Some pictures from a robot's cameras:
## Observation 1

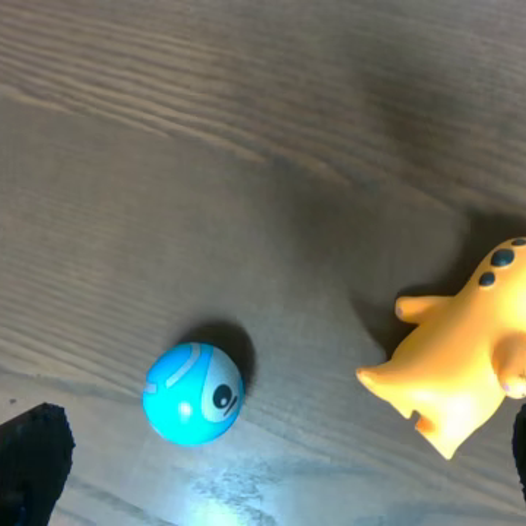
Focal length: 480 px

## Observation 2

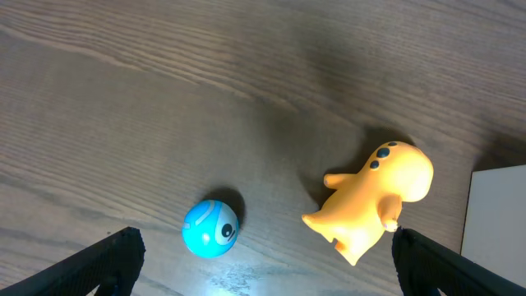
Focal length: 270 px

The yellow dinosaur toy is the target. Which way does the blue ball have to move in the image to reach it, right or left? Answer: Right
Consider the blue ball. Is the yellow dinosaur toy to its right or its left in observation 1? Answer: Right
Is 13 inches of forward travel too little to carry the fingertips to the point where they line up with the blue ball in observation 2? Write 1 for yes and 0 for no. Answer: 0
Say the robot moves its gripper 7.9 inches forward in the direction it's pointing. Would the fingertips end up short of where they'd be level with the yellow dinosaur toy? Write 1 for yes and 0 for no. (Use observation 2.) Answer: 0
